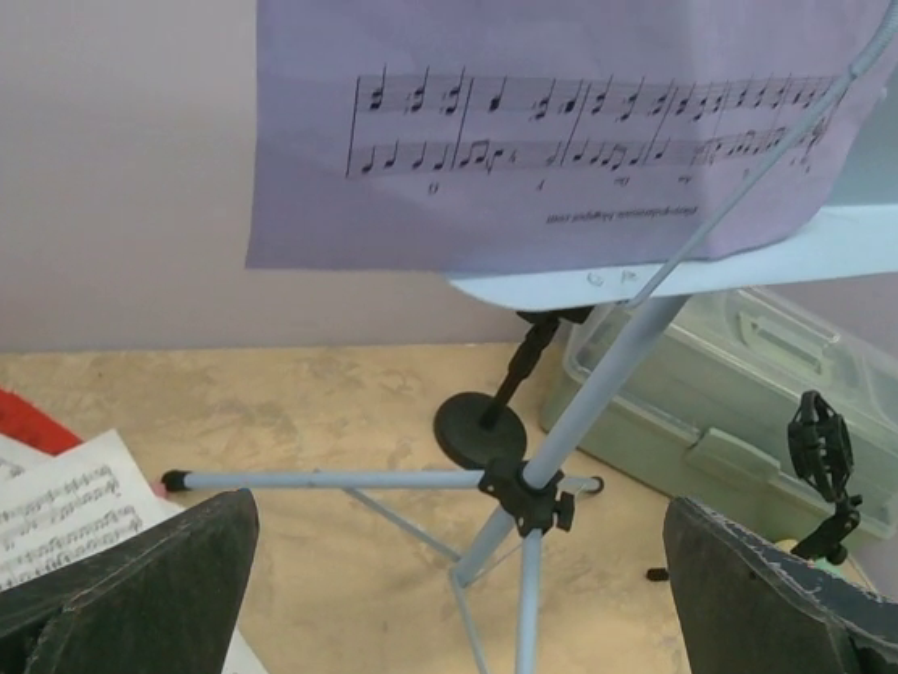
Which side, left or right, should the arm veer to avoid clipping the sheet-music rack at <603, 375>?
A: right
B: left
B

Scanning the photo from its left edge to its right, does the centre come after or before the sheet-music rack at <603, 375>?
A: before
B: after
A

